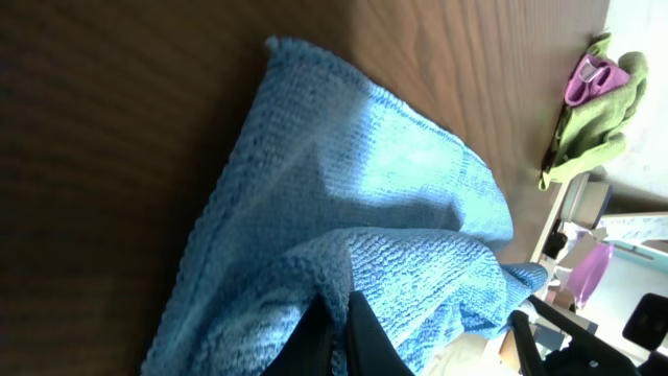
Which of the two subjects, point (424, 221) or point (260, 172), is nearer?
point (260, 172)

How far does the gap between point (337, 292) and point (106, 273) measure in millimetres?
48

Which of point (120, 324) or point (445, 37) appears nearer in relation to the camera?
point (120, 324)

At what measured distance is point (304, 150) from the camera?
0.089 metres

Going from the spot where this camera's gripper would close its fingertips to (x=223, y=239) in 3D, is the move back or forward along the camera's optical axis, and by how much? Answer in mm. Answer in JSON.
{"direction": "back", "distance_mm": 19}

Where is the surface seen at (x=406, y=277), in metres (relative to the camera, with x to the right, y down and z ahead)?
(0.026, 0.032, 0.125)

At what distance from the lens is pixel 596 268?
151.9 cm

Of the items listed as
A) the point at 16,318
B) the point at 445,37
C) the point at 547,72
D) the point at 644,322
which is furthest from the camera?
the point at 547,72

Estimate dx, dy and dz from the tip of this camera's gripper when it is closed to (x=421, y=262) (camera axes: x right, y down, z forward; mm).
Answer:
(34, -5, 36)

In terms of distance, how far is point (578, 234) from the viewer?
46.17 inches

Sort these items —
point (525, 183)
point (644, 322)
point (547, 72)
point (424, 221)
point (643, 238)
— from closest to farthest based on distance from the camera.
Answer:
point (424, 221) < point (644, 322) < point (547, 72) < point (525, 183) < point (643, 238)

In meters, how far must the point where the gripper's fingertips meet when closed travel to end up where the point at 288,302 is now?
0.016

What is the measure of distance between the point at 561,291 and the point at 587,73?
1.498 m

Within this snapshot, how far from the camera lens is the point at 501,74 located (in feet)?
0.684

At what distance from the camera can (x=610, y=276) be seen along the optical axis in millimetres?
2539

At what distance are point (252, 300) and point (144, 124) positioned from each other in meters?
0.048

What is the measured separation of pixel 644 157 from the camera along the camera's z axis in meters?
0.918

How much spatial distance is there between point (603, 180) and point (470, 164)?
4.226 feet

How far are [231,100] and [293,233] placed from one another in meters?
0.041

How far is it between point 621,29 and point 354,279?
0.698 m

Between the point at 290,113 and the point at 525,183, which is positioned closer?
the point at 290,113

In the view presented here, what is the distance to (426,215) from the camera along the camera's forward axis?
16.8cm

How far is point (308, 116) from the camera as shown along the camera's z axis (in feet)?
0.278

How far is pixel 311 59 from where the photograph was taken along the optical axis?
80 millimetres

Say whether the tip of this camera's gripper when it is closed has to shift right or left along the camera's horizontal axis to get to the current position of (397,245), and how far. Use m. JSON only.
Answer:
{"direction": "right", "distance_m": 0.023}

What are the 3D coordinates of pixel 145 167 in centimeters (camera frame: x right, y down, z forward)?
(-3.6, -0.4, 6.3)

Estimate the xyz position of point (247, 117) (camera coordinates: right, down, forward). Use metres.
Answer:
(-0.019, -0.015, 0.073)
